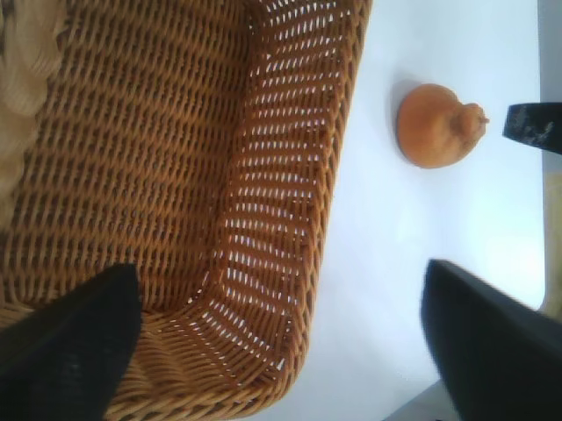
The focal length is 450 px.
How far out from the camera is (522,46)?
592 millimetres

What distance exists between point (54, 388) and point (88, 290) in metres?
0.02

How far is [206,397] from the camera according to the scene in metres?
0.23

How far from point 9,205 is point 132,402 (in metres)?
0.12

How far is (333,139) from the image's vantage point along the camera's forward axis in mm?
276

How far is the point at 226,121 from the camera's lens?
32.0 centimetres

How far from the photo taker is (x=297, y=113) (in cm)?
29.6

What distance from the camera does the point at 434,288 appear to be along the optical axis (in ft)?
0.38

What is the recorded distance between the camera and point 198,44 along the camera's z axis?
301 mm

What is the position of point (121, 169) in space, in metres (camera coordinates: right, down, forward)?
(-0.100, -0.018, 0.276)

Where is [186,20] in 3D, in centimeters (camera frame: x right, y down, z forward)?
(-6.5, -11.6, 29.5)

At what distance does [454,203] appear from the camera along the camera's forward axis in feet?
1.71

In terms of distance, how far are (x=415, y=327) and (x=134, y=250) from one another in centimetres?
33.2

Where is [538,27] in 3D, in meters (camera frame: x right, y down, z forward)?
(0.339, -0.231, 0.616)

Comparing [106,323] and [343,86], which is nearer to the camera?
[106,323]

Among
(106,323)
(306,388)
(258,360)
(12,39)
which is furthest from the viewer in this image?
(306,388)

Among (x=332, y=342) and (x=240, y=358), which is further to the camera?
(x=332, y=342)

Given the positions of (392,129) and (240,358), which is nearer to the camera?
(240,358)

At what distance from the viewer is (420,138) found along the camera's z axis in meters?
0.44

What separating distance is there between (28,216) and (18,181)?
0.02m

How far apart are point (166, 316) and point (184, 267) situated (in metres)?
0.03

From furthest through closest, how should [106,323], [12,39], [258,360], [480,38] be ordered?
1. [480,38]
2. [258,360]
3. [12,39]
4. [106,323]
